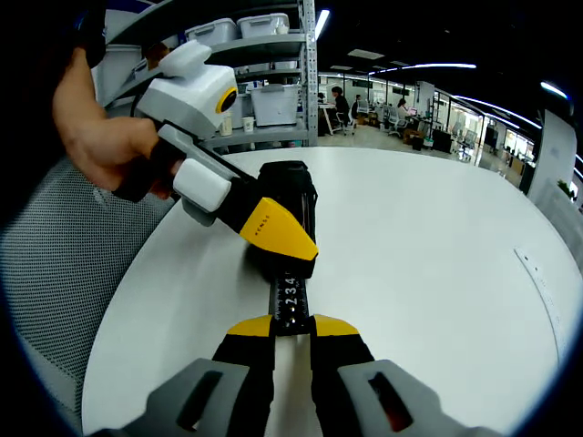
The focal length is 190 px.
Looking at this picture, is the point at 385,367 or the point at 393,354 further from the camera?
the point at 393,354

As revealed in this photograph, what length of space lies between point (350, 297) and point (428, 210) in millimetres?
205

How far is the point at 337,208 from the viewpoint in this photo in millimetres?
255

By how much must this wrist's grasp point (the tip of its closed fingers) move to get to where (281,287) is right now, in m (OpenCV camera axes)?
(-0.014, -0.016, 0.011)

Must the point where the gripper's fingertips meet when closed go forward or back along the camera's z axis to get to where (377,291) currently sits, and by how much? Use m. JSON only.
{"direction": "forward", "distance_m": 0.024}

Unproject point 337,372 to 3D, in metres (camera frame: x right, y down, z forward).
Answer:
(0.015, 0.052, 0.052)

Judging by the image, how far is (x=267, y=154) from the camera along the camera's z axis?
47.1 cm

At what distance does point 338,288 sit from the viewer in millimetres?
156

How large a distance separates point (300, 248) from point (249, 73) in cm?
227.0

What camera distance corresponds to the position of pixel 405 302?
0.449 feet

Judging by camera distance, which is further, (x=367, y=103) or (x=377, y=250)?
(x=367, y=103)

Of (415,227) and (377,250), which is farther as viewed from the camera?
(415,227)

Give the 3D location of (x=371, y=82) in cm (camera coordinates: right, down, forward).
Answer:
(237.7, -445.7, 442.7)

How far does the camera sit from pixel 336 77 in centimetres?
461.2

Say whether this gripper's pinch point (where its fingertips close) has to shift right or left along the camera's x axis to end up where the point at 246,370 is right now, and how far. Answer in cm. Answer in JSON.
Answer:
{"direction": "left", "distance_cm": 2.2}

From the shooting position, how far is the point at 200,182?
0.10 metres

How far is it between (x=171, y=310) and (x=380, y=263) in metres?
0.20

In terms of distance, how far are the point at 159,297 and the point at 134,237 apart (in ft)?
0.48

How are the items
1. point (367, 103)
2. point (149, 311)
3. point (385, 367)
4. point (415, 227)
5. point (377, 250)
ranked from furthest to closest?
point (367, 103), point (415, 227), point (377, 250), point (149, 311), point (385, 367)

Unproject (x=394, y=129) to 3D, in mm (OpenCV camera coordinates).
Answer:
(2566, -2456, 4023)

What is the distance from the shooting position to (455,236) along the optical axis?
19.6cm

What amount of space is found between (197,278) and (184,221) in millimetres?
115

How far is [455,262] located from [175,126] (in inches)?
11.77

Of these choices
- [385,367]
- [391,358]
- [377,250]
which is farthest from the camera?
[377,250]

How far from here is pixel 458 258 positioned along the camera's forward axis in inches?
6.54

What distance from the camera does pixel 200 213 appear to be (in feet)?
0.42

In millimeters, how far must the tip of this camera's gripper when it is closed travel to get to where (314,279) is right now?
44
